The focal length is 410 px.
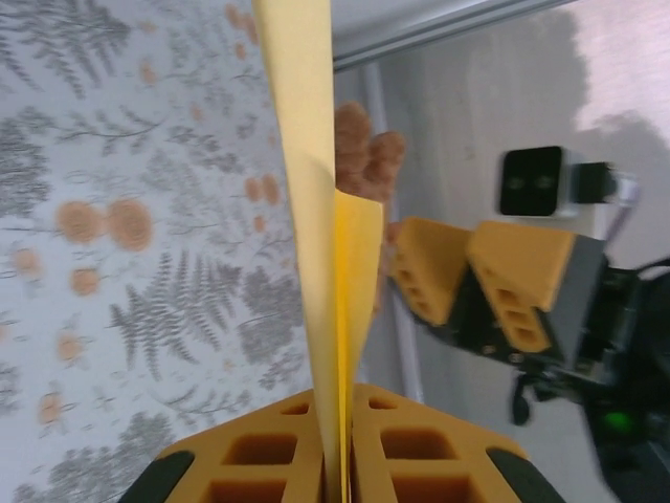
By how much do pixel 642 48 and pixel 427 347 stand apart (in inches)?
23.11

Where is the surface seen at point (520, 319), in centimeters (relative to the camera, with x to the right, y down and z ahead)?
(8.1, 2.9, 17.4)

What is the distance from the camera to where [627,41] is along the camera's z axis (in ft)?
2.100

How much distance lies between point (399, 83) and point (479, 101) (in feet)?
0.502

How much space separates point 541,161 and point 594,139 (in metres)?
0.532

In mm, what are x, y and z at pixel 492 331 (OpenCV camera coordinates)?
(88, 43, 223)

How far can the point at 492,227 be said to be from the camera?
6.53 inches

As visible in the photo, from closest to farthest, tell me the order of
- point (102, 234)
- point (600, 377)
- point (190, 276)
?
point (600, 377), point (102, 234), point (190, 276)

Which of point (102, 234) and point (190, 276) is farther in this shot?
point (190, 276)

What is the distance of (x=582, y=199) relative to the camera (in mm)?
232

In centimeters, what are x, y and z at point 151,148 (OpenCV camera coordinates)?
(-14.7, -8.4, 33.5)

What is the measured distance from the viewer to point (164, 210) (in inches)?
13.44

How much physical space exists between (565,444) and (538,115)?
54.6 centimetres

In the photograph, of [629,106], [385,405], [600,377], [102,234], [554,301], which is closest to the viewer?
[385,405]

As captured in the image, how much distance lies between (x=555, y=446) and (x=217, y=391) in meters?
0.591

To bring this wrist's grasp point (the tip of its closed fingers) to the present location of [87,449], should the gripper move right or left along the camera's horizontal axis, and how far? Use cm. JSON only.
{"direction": "left", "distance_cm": 15.5}

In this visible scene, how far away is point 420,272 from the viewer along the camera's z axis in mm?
212

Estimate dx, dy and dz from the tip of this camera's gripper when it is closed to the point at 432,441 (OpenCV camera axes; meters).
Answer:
(0.015, -0.003, -0.024)

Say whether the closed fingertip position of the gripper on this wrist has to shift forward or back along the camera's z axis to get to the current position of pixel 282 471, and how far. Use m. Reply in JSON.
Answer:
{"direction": "back", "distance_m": 0.034}

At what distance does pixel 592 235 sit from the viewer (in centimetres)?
22.9

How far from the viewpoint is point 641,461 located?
24.6cm

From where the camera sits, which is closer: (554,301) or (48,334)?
(554,301)

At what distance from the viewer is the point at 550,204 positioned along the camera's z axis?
23.6 cm

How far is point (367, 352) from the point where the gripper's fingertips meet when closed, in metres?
0.692

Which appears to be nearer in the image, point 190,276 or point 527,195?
point 527,195

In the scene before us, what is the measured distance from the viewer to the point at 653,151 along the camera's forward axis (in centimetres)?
63.1

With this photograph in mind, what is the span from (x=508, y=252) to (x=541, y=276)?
0.050 ft
